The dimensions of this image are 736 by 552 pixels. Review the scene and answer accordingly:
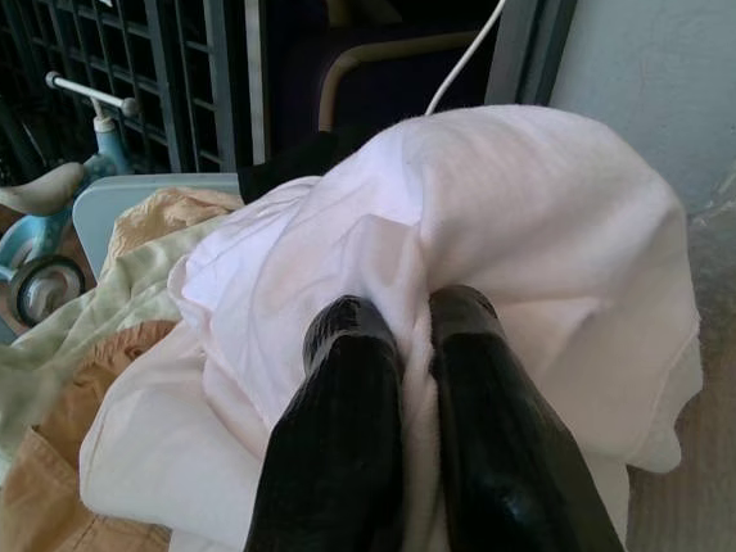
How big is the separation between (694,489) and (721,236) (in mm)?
117

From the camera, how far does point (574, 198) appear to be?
107 millimetres

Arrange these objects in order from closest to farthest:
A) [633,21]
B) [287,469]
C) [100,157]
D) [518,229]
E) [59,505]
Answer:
[287,469] < [518,229] < [59,505] < [633,21] < [100,157]

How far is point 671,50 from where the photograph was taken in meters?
0.67

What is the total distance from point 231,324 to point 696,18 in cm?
72.8

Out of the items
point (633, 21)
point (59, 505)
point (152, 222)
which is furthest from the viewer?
point (633, 21)

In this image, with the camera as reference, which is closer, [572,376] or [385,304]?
[385,304]

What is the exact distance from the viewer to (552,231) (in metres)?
0.11

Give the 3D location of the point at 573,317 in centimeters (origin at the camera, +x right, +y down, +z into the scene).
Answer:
(4.3, 0.9, 10.8)

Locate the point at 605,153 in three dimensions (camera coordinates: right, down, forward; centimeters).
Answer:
(5.1, -2.6, 11.2)

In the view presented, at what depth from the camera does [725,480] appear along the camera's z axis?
0.757 ft

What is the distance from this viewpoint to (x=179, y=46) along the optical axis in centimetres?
120.3

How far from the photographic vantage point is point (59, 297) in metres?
1.16

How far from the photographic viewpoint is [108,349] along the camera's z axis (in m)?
0.34

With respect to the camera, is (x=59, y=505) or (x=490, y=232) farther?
(x=59, y=505)

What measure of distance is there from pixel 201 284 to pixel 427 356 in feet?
0.46

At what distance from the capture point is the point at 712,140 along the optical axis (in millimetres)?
683

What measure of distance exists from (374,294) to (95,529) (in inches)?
7.47

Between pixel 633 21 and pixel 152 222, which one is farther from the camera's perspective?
pixel 633 21

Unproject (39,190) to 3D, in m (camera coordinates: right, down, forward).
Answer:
(-0.740, -0.192, 1.170)

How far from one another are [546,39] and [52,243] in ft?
3.67

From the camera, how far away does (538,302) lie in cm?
10.8

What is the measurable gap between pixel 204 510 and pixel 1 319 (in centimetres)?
130.9
